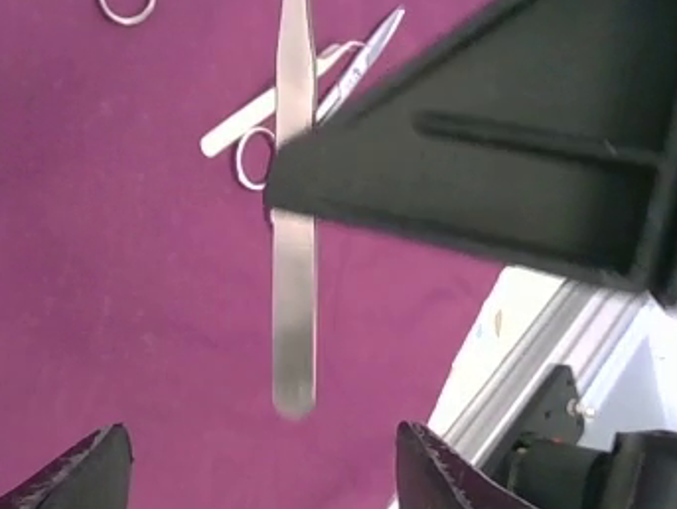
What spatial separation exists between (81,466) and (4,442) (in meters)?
0.191

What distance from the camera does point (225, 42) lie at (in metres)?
0.359

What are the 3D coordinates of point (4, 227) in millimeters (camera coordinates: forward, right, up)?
(280, -123, 10)

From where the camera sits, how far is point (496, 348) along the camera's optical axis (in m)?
0.546

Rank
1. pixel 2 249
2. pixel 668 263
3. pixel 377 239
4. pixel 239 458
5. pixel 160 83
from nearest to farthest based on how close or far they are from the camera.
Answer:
pixel 668 263 < pixel 2 249 < pixel 160 83 < pixel 239 458 < pixel 377 239

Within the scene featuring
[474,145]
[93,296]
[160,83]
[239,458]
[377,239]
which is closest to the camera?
[474,145]

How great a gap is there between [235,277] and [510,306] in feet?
0.859

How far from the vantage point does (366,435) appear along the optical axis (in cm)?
43.5

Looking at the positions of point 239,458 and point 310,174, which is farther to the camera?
point 239,458

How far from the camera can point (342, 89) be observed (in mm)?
417

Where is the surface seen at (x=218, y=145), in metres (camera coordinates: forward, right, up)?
(0.356, -0.055, 0.050)

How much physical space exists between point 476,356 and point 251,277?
0.213 meters

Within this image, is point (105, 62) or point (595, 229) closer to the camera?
point (595, 229)

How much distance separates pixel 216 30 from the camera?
13.95 inches

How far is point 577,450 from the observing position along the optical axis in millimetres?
527

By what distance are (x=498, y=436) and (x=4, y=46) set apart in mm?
404

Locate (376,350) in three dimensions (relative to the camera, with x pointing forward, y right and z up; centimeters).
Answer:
(44.1, 2.1, -5.5)

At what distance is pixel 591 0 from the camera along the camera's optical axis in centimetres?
14.7

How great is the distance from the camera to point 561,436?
1.971 feet

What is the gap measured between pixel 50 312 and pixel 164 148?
0.286 feet

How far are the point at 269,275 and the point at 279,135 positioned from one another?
20.9cm

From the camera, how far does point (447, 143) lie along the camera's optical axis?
157mm

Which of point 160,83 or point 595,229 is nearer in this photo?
point 595,229
